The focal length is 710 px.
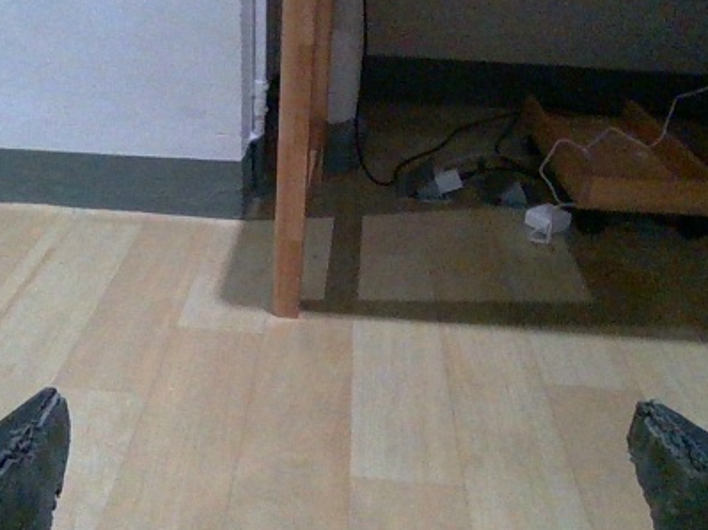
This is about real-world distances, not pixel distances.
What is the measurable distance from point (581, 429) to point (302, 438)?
0.33m

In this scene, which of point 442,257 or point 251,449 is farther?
point 442,257

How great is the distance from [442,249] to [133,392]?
591 mm

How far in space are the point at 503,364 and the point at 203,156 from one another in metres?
0.58

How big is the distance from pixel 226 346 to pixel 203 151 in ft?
1.24

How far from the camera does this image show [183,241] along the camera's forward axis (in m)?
1.15

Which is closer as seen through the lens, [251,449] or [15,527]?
[15,527]

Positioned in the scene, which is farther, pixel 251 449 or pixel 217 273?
pixel 217 273

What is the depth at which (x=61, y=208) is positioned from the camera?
3.974ft

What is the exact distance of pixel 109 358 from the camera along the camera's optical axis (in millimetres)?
888

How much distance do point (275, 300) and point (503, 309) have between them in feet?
1.12

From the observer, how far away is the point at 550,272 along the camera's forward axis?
46.93 inches

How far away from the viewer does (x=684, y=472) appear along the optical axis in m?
0.09

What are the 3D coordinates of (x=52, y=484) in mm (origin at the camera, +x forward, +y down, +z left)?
(90, 29, 40)

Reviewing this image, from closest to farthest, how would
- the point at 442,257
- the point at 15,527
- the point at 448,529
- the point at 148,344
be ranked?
the point at 15,527, the point at 448,529, the point at 148,344, the point at 442,257

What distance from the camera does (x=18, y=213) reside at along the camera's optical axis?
1.18 meters

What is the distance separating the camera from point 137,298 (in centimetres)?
101.0

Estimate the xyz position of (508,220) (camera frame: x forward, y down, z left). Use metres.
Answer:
(1.336, -0.081, -0.281)

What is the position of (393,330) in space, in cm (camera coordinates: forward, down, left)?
(100.4, 9.2, -5.3)

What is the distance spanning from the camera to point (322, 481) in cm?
75.1

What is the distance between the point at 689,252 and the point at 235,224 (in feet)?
2.61

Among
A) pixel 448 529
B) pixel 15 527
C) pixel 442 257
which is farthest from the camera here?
pixel 442 257

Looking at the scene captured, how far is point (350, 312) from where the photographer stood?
103.2cm
